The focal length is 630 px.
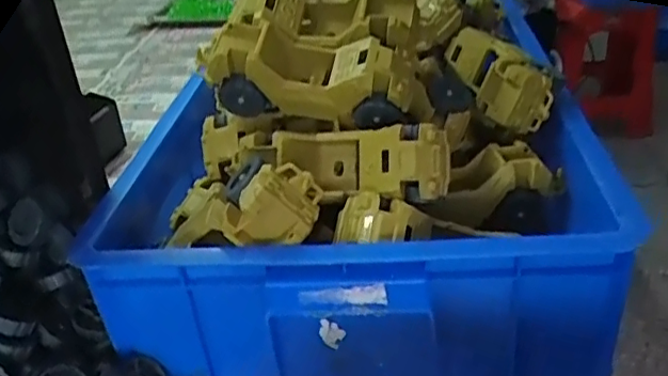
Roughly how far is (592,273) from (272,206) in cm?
21.3

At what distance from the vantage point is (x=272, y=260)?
16.64 inches

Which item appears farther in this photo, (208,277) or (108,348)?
(108,348)

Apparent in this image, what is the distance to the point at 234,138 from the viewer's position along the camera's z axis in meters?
0.53

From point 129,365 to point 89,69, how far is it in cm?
86.7

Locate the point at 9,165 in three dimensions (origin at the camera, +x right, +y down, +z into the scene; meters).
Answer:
(-0.270, -0.019, 0.528)

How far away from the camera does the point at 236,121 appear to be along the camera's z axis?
52.8cm

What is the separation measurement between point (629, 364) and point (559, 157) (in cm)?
91.2

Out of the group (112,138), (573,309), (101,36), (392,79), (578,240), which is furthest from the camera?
(101,36)

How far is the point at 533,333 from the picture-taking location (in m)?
0.45

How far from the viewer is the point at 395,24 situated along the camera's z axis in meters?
0.50

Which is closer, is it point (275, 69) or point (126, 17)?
point (275, 69)

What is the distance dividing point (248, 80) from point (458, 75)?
21.1cm

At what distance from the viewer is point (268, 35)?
498 mm

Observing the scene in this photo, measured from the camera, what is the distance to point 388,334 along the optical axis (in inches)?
17.78

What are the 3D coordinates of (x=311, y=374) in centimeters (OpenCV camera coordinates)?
(-1.8, 14.3, 48.9)

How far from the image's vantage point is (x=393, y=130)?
453mm

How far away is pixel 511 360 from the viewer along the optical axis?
0.46 meters

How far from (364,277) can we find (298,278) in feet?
0.14

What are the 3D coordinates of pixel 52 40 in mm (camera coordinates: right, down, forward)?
(-203, -107, 458)

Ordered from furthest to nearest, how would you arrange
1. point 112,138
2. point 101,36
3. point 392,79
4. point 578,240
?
point 101,36 > point 112,138 > point 392,79 > point 578,240

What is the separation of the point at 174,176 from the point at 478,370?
34.7 cm

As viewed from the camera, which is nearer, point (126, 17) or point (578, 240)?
point (578, 240)
